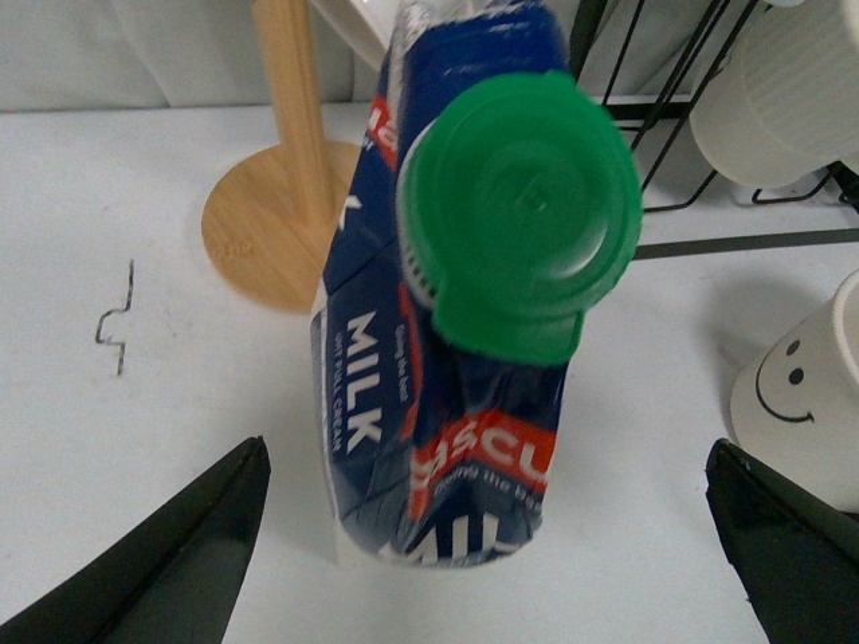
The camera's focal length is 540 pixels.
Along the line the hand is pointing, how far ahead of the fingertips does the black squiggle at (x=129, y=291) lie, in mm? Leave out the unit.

184

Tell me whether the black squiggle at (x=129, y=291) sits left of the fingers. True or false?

true

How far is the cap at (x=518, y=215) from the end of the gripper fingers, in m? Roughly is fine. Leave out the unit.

0.05

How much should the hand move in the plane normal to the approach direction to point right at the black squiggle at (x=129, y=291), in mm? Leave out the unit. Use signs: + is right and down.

-172, 57

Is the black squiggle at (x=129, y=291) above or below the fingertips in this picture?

above

